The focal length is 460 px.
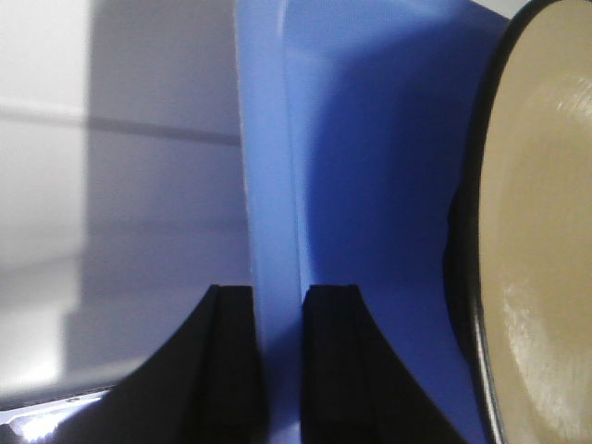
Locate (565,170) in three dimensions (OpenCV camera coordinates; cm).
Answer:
(12.2, -1.4, 20.0)

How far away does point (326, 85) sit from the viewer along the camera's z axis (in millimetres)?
179

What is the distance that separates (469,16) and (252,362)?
0.568 feet

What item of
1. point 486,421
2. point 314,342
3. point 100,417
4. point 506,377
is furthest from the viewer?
point 506,377

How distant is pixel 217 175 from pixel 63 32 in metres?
0.080

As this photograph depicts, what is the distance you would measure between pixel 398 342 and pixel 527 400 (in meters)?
0.049

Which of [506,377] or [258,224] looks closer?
[258,224]

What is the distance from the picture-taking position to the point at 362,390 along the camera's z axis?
0.071 m

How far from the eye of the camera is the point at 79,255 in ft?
0.576

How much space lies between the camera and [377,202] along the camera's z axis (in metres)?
0.188

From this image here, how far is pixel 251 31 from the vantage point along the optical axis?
0.107m

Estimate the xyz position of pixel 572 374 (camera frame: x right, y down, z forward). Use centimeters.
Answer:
(11.9, 7.2, 19.0)

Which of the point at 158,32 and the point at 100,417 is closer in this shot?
the point at 100,417

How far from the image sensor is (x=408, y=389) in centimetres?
7.0

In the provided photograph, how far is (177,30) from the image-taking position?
197mm

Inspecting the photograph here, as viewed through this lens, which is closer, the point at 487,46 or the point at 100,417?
the point at 100,417

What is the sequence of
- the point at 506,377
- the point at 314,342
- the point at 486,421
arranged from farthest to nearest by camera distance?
the point at 506,377 > the point at 486,421 > the point at 314,342

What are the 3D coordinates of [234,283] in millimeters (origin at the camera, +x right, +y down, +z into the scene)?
(-23, 36, 203)

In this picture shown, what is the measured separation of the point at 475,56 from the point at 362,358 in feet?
0.570

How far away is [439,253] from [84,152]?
156mm

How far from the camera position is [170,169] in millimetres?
191

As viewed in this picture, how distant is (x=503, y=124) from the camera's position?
0.170m

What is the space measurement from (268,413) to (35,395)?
0.373ft
